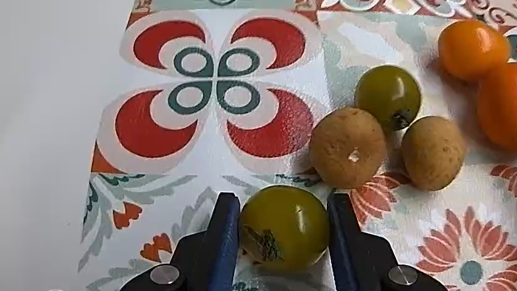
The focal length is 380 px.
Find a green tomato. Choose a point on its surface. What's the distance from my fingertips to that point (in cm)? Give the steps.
Where the fingertips would meet: at (282, 206), depth: about 13.1 cm
Green tomato: at (285, 227), depth: about 10.3 cm
Forward = object depth - fingertip depth = 10.3 - 13.1 = -2.8 cm
Right of the fingertips: about 0.1 cm
Down from the fingertips: about -0.1 cm
Distance = sqrt(forward^2 + right^2 + down^2) = sqrt((-2.8)^2 + 0.1^2 + (-0.1)^2) = 2.8 cm
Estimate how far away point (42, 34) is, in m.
0.176
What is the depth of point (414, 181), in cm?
13.5
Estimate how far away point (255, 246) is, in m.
0.106
